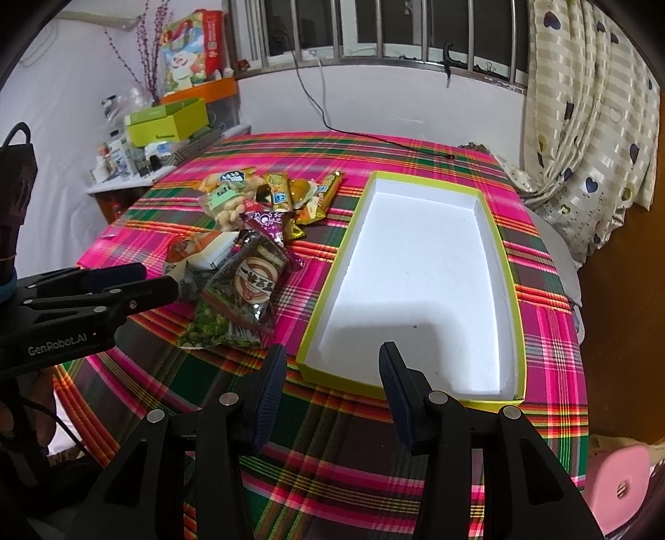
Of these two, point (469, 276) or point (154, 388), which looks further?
point (469, 276)

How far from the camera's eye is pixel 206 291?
168mm

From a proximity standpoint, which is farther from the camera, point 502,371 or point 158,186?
point 158,186

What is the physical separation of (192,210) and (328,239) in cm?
24.6

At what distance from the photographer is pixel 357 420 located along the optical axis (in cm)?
15.3

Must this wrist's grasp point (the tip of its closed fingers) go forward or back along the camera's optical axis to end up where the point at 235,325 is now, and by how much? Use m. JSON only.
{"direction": "forward", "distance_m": 0.050}

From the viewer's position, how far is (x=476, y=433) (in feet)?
0.20

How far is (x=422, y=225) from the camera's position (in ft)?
0.94

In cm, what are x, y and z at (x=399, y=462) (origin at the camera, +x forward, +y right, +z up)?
(13.0, 4.4, -11.6)

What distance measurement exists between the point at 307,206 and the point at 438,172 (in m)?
0.27

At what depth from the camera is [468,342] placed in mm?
181

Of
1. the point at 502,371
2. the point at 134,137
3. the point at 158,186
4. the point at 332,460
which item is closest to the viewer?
the point at 332,460

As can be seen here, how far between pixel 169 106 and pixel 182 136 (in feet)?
0.35

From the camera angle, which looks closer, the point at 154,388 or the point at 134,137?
the point at 154,388

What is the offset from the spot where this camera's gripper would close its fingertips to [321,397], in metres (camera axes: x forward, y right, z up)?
(0.036, -0.008, -0.044)

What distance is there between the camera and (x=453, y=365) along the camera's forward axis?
0.17 metres

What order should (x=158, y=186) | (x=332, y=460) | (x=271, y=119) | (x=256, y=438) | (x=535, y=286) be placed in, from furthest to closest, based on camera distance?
(x=271, y=119)
(x=158, y=186)
(x=535, y=286)
(x=332, y=460)
(x=256, y=438)

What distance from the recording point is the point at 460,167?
42.8 centimetres

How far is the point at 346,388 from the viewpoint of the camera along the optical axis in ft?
0.51

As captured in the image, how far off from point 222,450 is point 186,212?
398 millimetres

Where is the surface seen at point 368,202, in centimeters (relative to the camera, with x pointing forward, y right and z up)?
(29.9, 4.4, 9.8)

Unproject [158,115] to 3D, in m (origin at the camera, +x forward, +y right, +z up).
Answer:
(0.489, -0.498, 0.480)

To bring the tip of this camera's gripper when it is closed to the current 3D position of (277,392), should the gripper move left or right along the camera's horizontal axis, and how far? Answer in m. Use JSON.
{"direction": "left", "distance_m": 0.023}

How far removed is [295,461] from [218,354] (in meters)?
0.11

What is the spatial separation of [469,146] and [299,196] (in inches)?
24.01

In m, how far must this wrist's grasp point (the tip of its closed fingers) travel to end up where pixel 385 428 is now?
0.07

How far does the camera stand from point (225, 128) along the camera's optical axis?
0.79m
